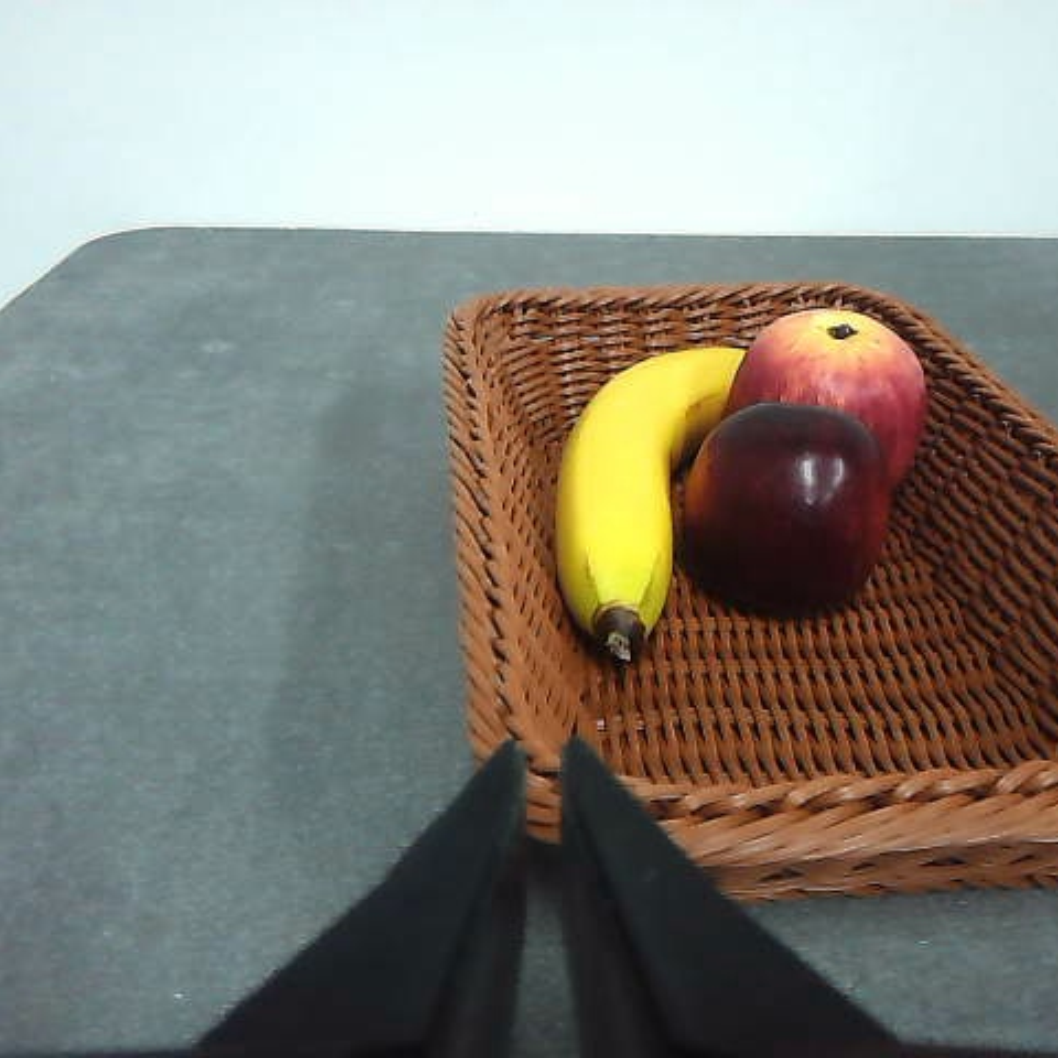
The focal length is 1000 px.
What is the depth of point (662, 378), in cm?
37.9
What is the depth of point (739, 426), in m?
0.313
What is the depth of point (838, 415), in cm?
30.8
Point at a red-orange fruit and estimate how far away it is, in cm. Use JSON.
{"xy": [836, 373], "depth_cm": 33.6}
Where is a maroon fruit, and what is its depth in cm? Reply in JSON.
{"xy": [783, 508], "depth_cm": 29.5}
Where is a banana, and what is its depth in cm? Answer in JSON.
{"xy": [622, 499], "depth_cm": 31.0}
